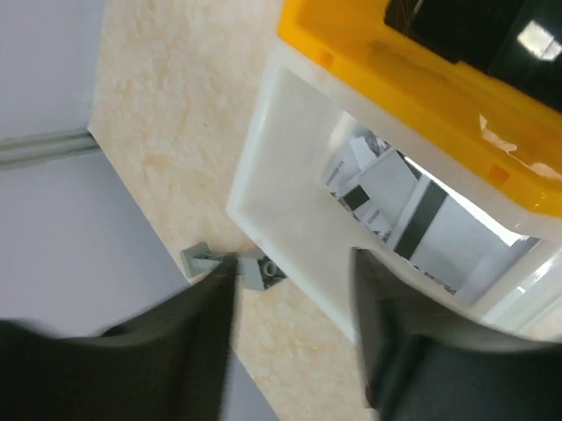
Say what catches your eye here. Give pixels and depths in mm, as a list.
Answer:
- white tray [273,174]: 249 mm

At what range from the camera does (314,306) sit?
34.8cm

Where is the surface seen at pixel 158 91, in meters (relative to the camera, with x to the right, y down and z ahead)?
(-0.134, -0.131, 0.427)

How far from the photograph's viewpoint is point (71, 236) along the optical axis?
0.548 metres

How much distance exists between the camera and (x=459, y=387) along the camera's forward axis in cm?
5.4

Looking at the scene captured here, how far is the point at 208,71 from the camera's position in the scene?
1.174 feet

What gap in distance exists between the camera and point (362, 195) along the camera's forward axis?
0.273 m

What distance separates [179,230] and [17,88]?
0.285 m

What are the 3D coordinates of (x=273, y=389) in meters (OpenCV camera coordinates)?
(-0.008, 0.206, 0.440)

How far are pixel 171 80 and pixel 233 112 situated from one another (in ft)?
0.331

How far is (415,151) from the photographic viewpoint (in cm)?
15.4

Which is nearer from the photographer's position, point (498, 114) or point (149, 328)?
point (149, 328)

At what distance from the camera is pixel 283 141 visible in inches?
9.25

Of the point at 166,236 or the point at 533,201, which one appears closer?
the point at 533,201

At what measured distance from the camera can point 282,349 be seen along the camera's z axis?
0.405 m

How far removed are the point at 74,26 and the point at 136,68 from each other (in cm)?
11.8

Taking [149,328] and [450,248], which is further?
[450,248]

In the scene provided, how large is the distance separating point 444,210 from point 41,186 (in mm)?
568
